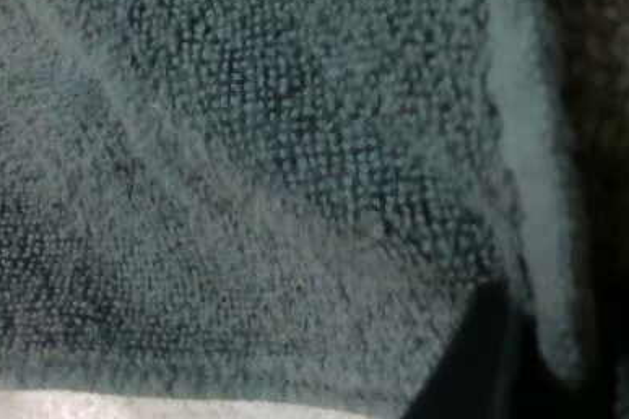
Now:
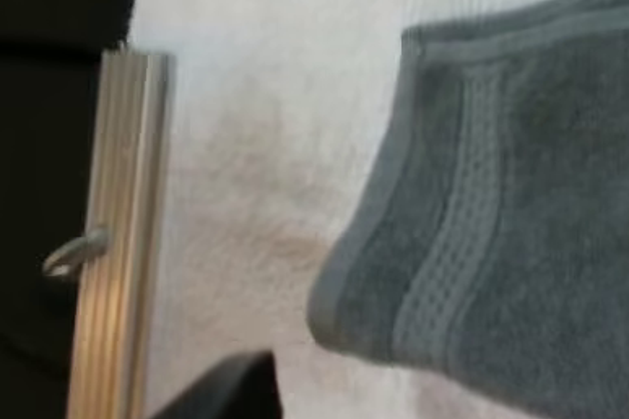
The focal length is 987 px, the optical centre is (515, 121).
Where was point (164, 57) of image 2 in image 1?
out of view
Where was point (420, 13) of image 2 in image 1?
out of view
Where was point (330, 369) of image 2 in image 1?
out of view
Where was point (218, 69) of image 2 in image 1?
out of view
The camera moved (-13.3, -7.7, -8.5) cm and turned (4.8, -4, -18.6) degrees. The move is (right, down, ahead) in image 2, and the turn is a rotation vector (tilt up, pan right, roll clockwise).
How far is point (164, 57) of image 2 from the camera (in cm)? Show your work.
Same point in image 1: out of view, so can't triangulate
Depth ≈ 58.8 cm
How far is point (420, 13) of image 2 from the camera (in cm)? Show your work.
Same point in image 1: out of view, so can't triangulate
Depth ≈ 41.6 cm
